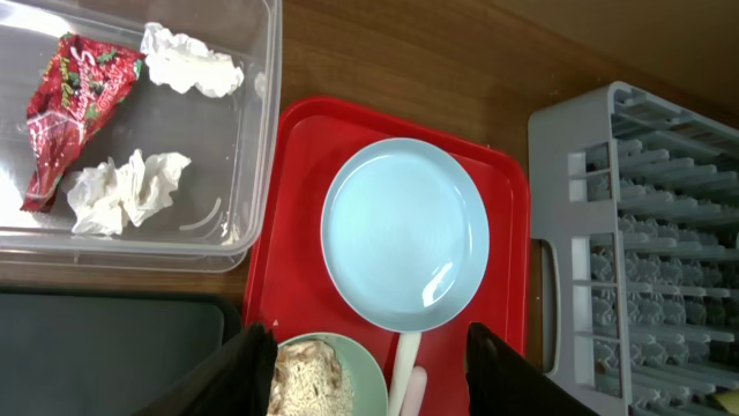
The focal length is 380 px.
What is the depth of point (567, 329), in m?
0.397
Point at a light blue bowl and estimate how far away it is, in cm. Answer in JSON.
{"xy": [404, 221], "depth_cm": 37.6}
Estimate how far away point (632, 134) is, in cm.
49.0
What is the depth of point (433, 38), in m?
0.430
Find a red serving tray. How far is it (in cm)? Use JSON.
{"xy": [329, 127], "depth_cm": 35.8}
